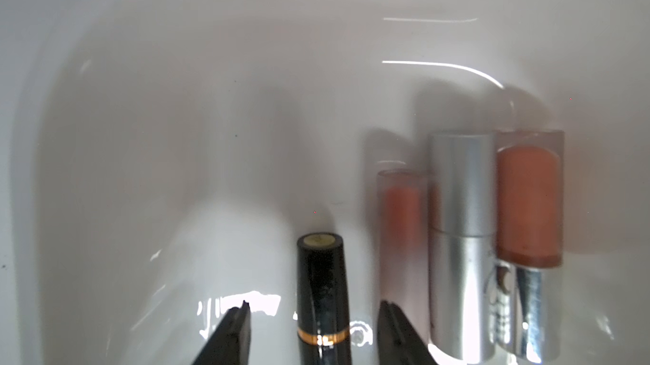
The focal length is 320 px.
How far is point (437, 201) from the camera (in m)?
0.11
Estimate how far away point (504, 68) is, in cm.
12.2
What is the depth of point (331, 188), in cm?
12.9
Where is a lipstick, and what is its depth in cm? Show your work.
Pixel: (325, 344)
Edge pixels: (297, 333), (349, 330)
Span in the image = √((349 - 297)² + (333 - 330)²) = 52 px
Real span ≈ 1.9 cm
Distance = focal length · real span / span in the image = 320 · 1.9 / 52 = 11.7 cm
